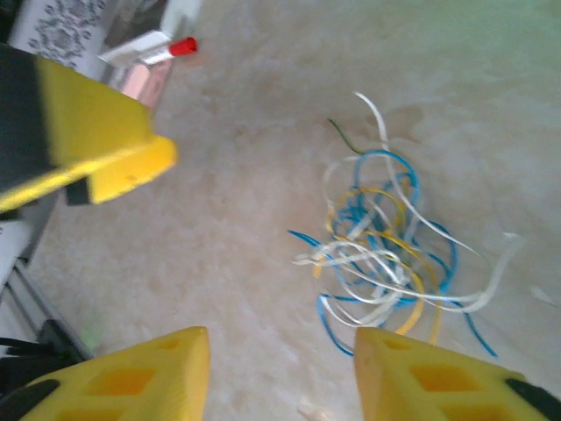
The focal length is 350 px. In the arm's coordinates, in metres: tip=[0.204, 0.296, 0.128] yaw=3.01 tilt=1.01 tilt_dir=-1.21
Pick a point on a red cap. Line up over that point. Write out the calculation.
Red cap: at (186, 47)
Where the gripper would land: (416, 349)
Gap right in the picture ~ -0.210 m
Gap up in the picture ~ 0.334 m
Picture right, in the arm's axes = (cos(yaw), sin(yaw)) = (cos(3.01), sin(3.01)) = (-0.991, 0.131)
Picture up, in the arm's axes = (-sin(yaw), cos(yaw)) = (-0.131, -0.991)
Move = gap right * picture right + gap up * picture up = -0.210 * (-0.991, 0.131) + 0.334 * (-0.131, -0.991) = (0.164, -0.359) m
New position = tip + move = (0.204, 0.296) + (0.164, -0.359) = (0.368, -0.063) m
Distance to move = sqrt(0.164**2 + (-0.359)**2) = 0.395 m
Already lined up (within 0.02 m)? 0.395 >= 0.02, so no
